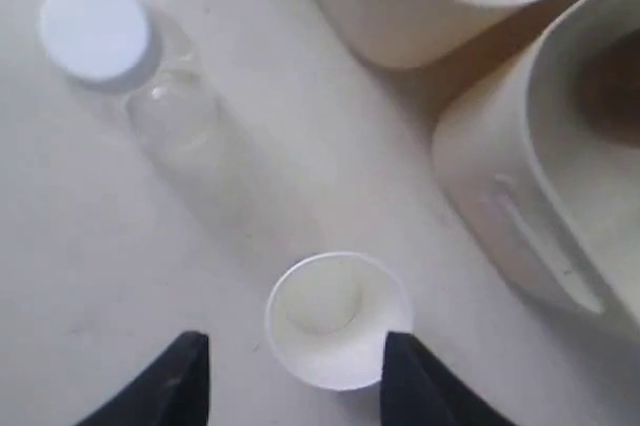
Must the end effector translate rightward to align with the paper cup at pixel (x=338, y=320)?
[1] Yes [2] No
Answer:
1
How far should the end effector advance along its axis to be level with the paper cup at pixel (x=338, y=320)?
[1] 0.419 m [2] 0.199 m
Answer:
2
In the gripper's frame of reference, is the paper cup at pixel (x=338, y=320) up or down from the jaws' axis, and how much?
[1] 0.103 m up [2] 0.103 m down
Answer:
2
